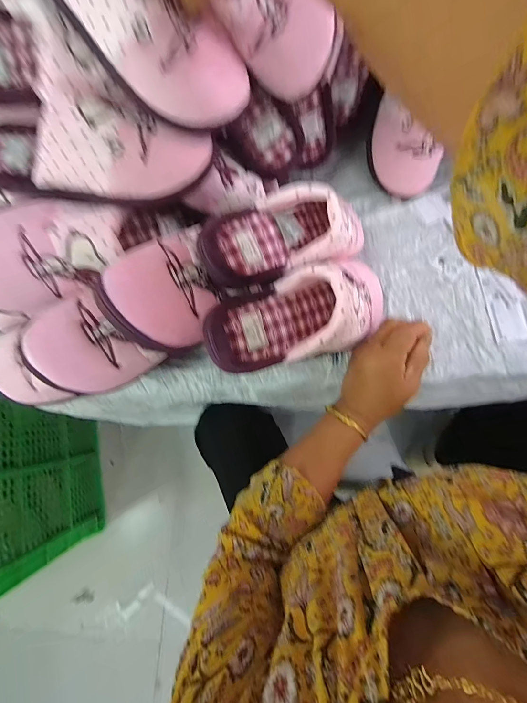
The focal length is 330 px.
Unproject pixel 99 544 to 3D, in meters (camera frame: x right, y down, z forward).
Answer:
(-0.417, 0.490, 0.841)

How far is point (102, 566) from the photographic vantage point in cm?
83.9

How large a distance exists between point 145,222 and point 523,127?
34.2 cm

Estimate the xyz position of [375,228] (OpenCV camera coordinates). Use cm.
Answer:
(15.7, -17.3, 46.2)

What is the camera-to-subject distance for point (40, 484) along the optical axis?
67.7 centimetres

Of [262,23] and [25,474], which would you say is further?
[25,474]

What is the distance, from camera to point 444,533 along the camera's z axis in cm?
23.7

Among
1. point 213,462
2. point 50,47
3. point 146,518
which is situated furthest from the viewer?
point 146,518

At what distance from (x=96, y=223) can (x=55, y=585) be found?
0.950m

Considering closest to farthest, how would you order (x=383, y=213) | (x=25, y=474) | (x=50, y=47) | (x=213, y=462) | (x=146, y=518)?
(x=50, y=47)
(x=383, y=213)
(x=213, y=462)
(x=25, y=474)
(x=146, y=518)

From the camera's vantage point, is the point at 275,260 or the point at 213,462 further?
the point at 213,462

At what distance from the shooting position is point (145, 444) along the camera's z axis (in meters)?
0.899

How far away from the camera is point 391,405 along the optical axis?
14.25 inches

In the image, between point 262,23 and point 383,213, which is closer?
point 262,23

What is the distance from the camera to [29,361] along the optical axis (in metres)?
0.301

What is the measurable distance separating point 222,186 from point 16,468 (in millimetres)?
633

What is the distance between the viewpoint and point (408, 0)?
155mm

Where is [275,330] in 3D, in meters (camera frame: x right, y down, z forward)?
(0.012, -0.022, 0.332)

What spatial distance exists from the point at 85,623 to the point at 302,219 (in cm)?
103.9

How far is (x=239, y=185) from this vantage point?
36.7cm

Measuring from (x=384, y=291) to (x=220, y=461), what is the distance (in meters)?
0.362

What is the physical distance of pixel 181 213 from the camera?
0.398 meters

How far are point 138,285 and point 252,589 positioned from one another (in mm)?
273
